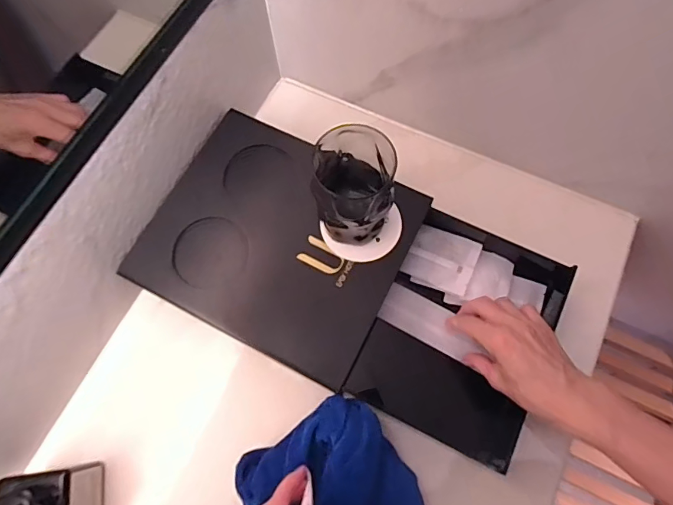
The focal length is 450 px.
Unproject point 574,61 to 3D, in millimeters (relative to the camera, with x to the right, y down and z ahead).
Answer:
(221, -177, 414)

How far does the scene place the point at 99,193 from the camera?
40.0 cm

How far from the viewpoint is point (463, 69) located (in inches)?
18.53

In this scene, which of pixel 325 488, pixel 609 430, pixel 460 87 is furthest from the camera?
pixel 460 87

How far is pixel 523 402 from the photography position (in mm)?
389

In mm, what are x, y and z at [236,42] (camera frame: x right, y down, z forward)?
(-110, -233, 495)

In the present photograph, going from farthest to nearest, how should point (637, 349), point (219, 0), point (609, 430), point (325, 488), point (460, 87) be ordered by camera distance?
1. point (637, 349)
2. point (460, 87)
3. point (219, 0)
4. point (325, 488)
5. point (609, 430)

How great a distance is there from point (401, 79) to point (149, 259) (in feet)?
1.14

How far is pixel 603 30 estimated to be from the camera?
372 millimetres

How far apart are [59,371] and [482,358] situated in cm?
43.3

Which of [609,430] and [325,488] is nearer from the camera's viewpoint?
[609,430]

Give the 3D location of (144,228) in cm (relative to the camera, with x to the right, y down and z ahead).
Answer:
(-20.8, -2.6, 48.3)

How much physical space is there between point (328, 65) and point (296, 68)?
0.06 meters

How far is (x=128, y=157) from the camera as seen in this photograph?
413mm

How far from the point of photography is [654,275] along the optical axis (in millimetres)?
637

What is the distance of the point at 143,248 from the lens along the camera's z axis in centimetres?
47.8

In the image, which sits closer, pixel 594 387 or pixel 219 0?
pixel 594 387

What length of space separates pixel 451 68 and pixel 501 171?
0.16 meters

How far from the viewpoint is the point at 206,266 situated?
46.4 centimetres

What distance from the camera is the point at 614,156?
0.50 meters

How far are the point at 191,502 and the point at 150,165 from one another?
50.1 centimetres

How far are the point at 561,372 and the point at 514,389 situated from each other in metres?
0.04
